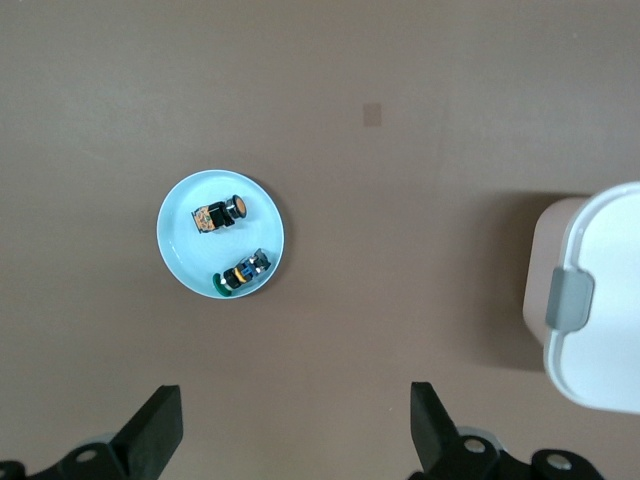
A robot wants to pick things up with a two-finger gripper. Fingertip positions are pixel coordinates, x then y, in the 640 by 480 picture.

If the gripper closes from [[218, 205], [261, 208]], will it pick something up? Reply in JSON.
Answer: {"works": false, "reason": "finger_hits_object"}

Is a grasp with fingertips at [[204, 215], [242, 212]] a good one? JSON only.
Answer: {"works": false, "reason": "too_narrow"}

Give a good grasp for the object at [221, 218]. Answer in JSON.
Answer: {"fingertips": [[216, 195], [230, 232]]}

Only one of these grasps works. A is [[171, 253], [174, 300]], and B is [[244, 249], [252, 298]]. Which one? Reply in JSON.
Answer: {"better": "B", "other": "finger_hits_object"}

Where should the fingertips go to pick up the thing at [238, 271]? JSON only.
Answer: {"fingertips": [[231, 258], [250, 298]]}

